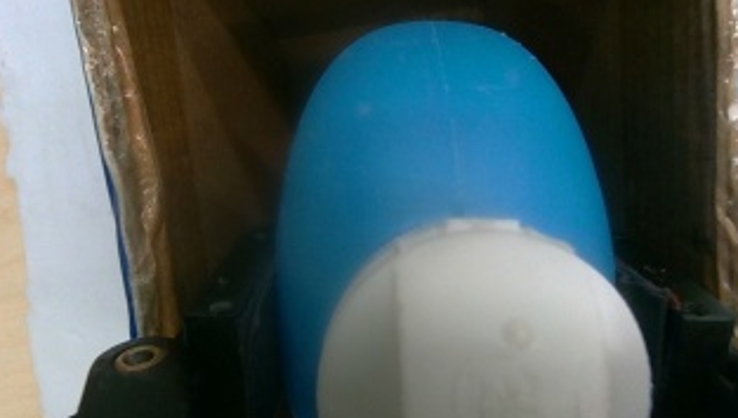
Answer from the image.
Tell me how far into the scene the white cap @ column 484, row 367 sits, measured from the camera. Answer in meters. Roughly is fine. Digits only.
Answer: 0.05
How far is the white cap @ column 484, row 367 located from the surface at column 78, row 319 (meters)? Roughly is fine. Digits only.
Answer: 0.26
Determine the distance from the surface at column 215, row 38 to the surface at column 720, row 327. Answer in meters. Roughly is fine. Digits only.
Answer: 0.12
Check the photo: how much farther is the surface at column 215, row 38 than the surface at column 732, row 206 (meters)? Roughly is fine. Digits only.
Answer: 0.05
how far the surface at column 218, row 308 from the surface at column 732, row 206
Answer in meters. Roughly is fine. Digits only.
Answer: 0.08
